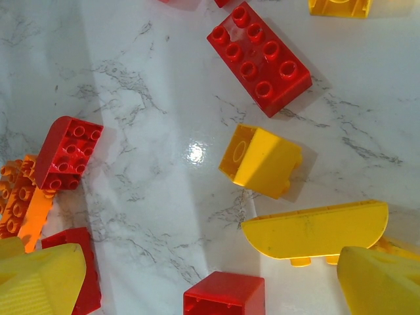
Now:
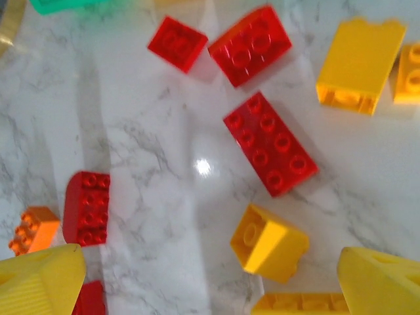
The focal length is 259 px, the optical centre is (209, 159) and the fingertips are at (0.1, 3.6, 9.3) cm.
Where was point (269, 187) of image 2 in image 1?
[258, 98]
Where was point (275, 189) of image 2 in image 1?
[264, 99]
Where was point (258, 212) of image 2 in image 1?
[248, 126]
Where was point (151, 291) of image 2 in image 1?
[140, 232]
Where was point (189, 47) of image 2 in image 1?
out of view
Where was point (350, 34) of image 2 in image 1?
out of view
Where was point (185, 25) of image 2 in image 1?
out of view
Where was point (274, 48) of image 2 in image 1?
out of view
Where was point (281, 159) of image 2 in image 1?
[269, 67]
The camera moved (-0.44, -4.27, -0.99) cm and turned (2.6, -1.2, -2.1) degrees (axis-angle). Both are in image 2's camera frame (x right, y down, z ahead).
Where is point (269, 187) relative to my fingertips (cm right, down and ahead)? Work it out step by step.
Same point in image 1: (258, 98)
Lens distortion: small
Corrected for the turn = (258, 98) rotated by (-2.6, 1.2, 2.1) degrees = (265, 112)
Disparity in y = 112 - 187 = -75 px
Pixels from centre = 112 - 159 = -47 px
Depth = (focal length * move down - pixels from centre * move ahead) / disparity = (259 * (-4.27) - (-47) * (-0.99)) / (-75) = (-1105.93 - 46.53) / (-75) = -1152.46 / (-75) = 15.4 cm
Right of the camera = (x - centre x) * depth / focal length = (269 - 209) * 15.4 / 259 = 3.6 cm
Down from the camera = (y - centre y) * depth / focal length = (187 - 159) * 15.4 / 259 = 1.7 cm
From the fingertips = (right, down, depth) - fingertips = (3.6, 1.7, 15.4) - (0.1, 3.6, 9.3) = (3.5, -1.9, 6.1) cm
Between the fingers? no
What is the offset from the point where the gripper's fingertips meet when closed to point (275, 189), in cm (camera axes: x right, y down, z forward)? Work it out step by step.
Same point in image 1: (264, 99)
Lens distortion: small
Corrected for the turn = (264, 99) rotated by (-2.6, 1.2, 2.1) degrees = (271, 113)
Disparity in y = 113 - 189 = -76 px
Pixels from centre = 113 - 159 = -46 px
Depth = (focal length * move down - pixels from centre * move ahead) / disparity = (259 * (-4.27) - (-46) * (-0.99)) / (-76) = (-1105.93 - 45.54) / (-76) = -1151.47 / (-76) = 15.2 cm
Right of the camera = (x - centre x) * depth / focal length = (275 - 209) * 15.2 / 259 = 3.9 cm
Down from the camera = (y - centre y) * depth / focal length = (189 - 159) * 15.2 / 259 = 1.8 cm
From the fingertips = (right, down, depth) - fingertips = (3.9, 1.8, 15.2) - (0.1, 3.6, 9.3) = (3.8, -1.8, 5.9) cm
Between the fingers? no
